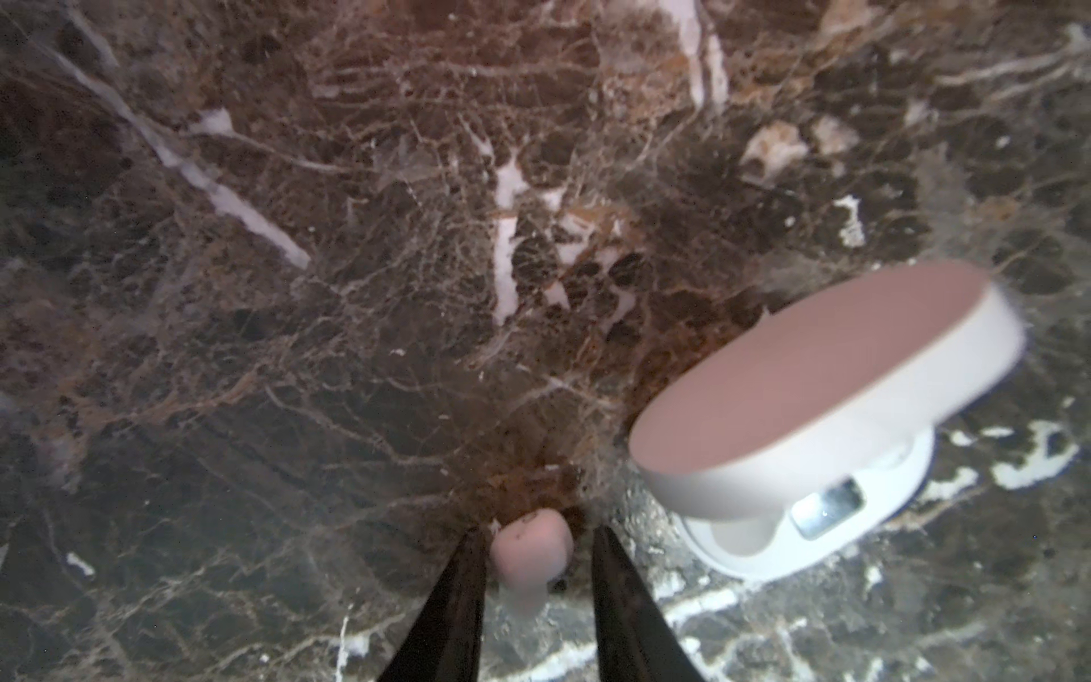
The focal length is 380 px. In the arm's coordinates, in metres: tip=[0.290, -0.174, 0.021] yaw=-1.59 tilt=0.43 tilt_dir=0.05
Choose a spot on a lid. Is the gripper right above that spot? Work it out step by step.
Lid: at (869, 361)
Going straight down, the gripper lands at: (531, 544)
Error right in the image ≈ 0.046 m
Error up in the image ≈ 0.049 m
Image right, in the arm's axes = (cos(yaw), sin(yaw)) = (cos(-1.59), sin(-1.59)) = (-0.019, -1.000)
Image up, in the arm's axes = (-sin(yaw), cos(yaw)) = (1.000, -0.019)
Move = error right × image right + error up × image up = 0.046 × (-0.019, -1.000) + 0.049 × (1.000, -0.019) = (0.048, -0.047) m
Goal = tip + move = (0.290, -0.174) + (0.048, -0.047) = (0.338, -0.221) m
Length of the move = √(0.048² + (-0.047)²) = 0.067 m
Lined up (within 0.02 m)? 0.067 ≥ 0.02, so no
